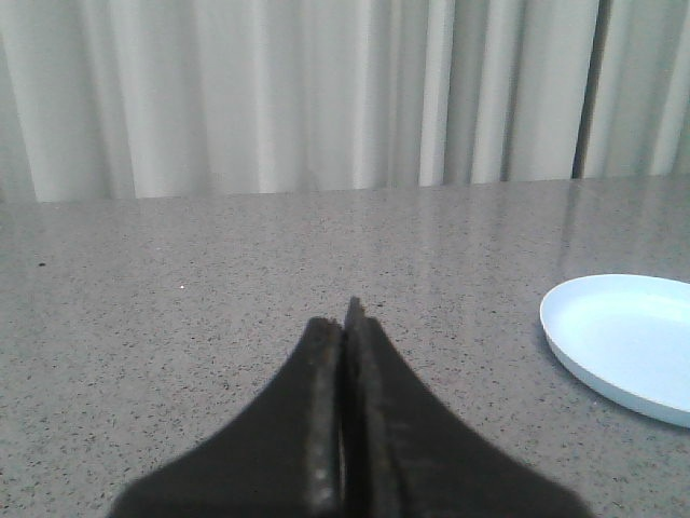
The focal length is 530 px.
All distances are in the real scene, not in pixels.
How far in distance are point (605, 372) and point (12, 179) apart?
76.3 centimetres

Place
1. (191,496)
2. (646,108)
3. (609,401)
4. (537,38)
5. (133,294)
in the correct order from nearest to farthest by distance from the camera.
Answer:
(191,496) < (609,401) < (133,294) < (537,38) < (646,108)

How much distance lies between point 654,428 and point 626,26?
626 mm

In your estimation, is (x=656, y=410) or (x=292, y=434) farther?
(x=656, y=410)

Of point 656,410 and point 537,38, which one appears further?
point 537,38

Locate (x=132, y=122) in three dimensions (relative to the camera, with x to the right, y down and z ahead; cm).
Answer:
(-28.6, -15.0, 71.1)

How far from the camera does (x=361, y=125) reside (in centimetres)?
74.9

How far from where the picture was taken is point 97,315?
1.507ft

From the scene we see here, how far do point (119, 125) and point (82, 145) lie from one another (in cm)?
5.8

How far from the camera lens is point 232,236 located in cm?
61.8

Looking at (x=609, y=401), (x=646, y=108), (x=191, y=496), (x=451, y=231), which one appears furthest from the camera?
(x=646, y=108)

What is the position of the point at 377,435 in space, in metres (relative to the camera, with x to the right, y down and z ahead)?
(0.005, 0.029, 0.076)

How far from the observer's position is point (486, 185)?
2.598 feet

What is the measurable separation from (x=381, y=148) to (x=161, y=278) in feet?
1.273

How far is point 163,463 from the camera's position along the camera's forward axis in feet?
1.009

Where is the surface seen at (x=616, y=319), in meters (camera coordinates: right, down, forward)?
(0.223, 0.070, 0.439)

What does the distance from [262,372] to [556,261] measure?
0.331 metres

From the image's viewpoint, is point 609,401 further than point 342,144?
No

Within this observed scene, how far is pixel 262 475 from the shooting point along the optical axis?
0.062 metres

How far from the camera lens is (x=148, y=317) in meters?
0.455

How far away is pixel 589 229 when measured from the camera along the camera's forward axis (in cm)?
62.7

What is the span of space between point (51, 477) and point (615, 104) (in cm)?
82.6

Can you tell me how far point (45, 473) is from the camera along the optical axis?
302 millimetres
